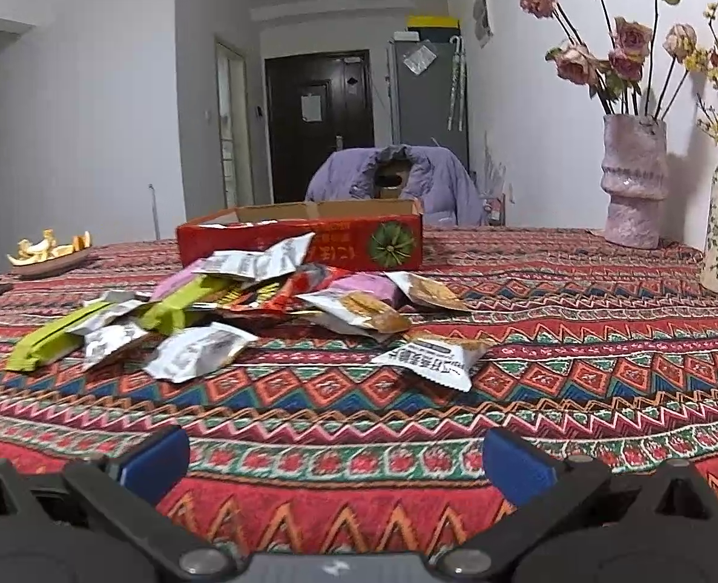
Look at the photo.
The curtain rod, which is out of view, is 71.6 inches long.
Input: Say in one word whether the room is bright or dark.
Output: Bright
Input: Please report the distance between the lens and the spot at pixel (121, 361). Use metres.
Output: 0.330 m.
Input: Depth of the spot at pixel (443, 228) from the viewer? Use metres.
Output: 0.875 m.
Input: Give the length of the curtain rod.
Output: 71.6 inches
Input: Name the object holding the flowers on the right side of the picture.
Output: A vase
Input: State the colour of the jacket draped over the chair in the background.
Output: The jacket is light purple.
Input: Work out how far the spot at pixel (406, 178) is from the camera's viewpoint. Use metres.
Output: 1.479 m.
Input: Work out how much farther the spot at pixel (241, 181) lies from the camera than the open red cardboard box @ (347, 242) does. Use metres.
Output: 3.682 m.
